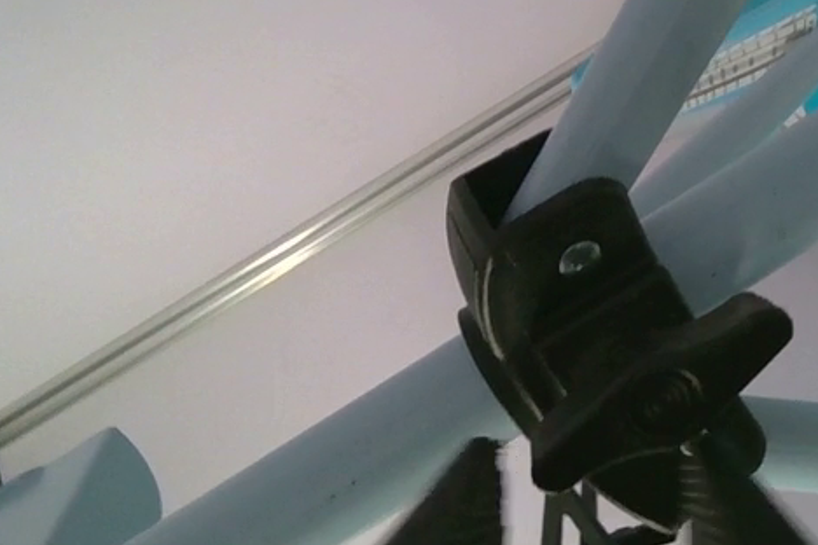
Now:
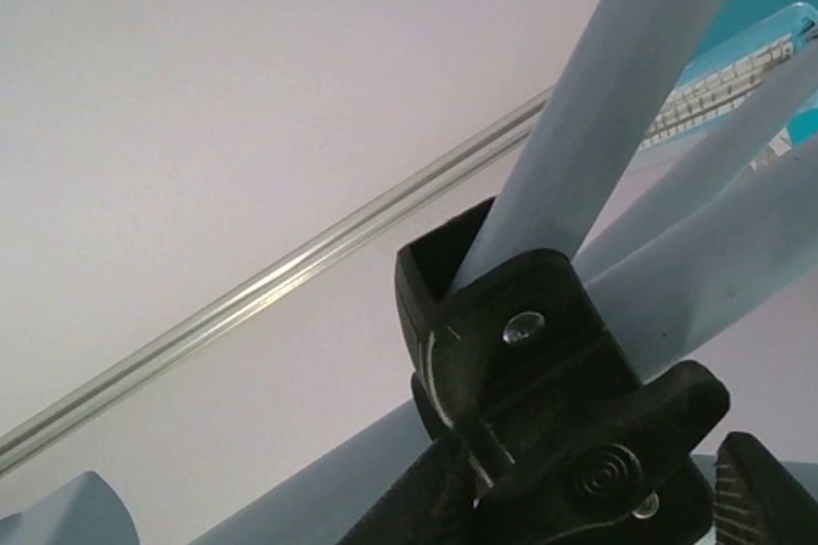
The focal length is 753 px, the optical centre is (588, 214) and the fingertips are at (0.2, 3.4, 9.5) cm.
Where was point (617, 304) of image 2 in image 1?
[670, 241]
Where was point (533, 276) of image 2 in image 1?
[592, 205]
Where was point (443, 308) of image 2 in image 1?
[501, 234]
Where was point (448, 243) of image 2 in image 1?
[502, 174]
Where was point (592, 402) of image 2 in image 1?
[650, 332]
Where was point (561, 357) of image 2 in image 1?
[616, 290]
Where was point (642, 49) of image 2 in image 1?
out of view
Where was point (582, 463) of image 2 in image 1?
[644, 388]
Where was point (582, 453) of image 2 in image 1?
[645, 377]
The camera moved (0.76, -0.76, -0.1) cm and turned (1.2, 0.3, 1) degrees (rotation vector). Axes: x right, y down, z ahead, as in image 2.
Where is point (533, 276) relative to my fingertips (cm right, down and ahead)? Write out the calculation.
In image 1: (592, 205)
Lens distortion: small
With the camera's turn undone = (592, 205) rotated by (-1.2, -0.3, -1) degrees = (588, 221)
Disparity in x = 588 - 533 = 55 px
Pixels from centre = 588 - 588 = 0 px
Depth = (focal length * move right - pixels from centre * move ahead) / disparity = (753 * 0.76 - 0 * (-0.1)) / 55 = (572.28 - 0) / 55 = 572.28 / 55 = 10.4 cm
Right of the camera = (x - centre x) * depth / focal length = (533 - 588) * 10.4 / 753 = -0.8 cm
Down from the camera = (y - centre y) * depth / focal length = (276 - 214) * 10.4 / 753 = 0.9 cm
From the fingertips = (right, down, depth) - fingertips = (-0.8, 0.9, 10.4) - (0.2, 3.4, 9.5) = (-1.0, -2.5, 0.9) cm
Between the fingers? no
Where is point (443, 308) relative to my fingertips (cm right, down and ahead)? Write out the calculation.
In image 1: (501, 234)
Lens distortion: small
With the camera's turn undone = (501, 234) rotated by (-1.2, -0.3, -1) degrees = (497, 251)
Disparity in y = 251 - 308 = -57 px
Pixels from centre = 251 - 214 = 37 px
Depth = (focal length * move down - pixels from centre * move ahead) / disparity = (753 * (-0.76) - 37 * (-0.1)) / (-57) = (-572.28 - (-3.7)) / (-57) = -568.58 / (-57) = 10.0 cm
Right of the camera = (x - centre x) * depth / focal length = (443 - 588) * 10.0 / 753 = -1.9 cm
Down from the camera = (y - centre y) * depth / focal length = (308 - 214) * 10.0 / 753 = 1.2 cm
From the fingertips = (right, down, depth) - fingertips = (-1.9, 1.2, 10.0) - (0.2, 3.4, 9.5) = (-2.1, -2.2, 0.5) cm
Between the fingers? no
